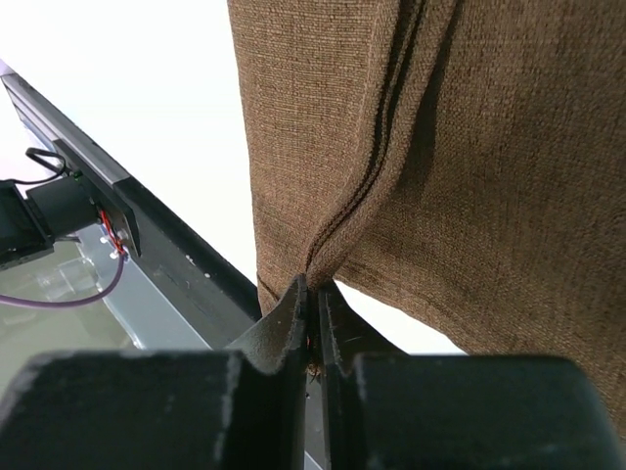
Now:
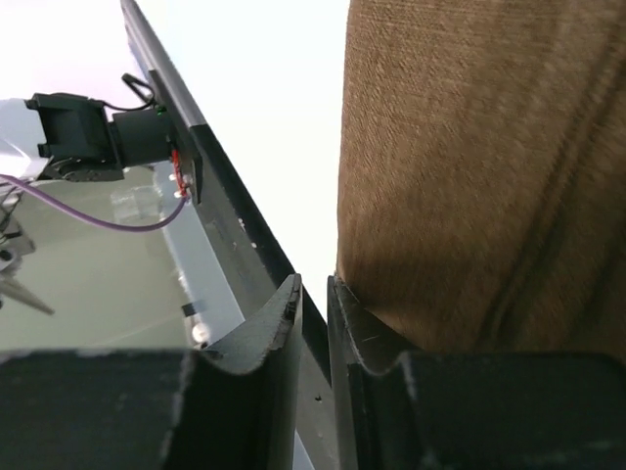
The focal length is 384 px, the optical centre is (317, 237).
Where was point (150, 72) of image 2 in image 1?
[54, 142]
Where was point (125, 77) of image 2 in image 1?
[29, 152]
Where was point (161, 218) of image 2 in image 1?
[100, 288]
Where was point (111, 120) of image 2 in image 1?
[26, 198]
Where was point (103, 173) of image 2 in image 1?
[32, 254]
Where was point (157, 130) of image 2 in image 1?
[78, 195]
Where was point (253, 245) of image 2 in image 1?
[207, 275]
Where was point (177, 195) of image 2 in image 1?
[113, 256]
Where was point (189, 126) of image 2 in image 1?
[111, 184]
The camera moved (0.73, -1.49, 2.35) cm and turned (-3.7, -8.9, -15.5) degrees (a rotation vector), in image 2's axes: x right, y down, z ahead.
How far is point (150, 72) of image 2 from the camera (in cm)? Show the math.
Same point in image 1: (54, 142)
Lens distortion: small
With the camera's turn undone = (54, 142) rotated by (3.7, 8.9, 15.5) degrees = (163, 69)
Shift in x = 163 − 150 = 13 px
Pixels from centre = 163 − 317 = -154 px
Depth = (focal length × move right − pixels from centre × move ahead) / shift = (384 × 0.73 − (-154) × 2.35) / 13 = (280.32 − (-361.9)) / 13 = 642.22 / 13 = 49.4 cm
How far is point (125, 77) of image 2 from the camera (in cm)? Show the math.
Same point in image 1: (29, 152)
Lens distortion: small
With the camera's turn undone = (29, 152) rotated by (3.7, 8.9, 15.5) degrees = (140, 73)
Shift in x = 140 − 125 = 15 px
Pixels from centre = 140 − 317 = -177 px
Depth = (focal length × move right − pixels from centre × move ahead) / shift = (384 × 0.73 − (-177) × 2.35) / 15 = (280.32 − (-415.95)) / 15 = 696.27 / 15 = 46.4 cm
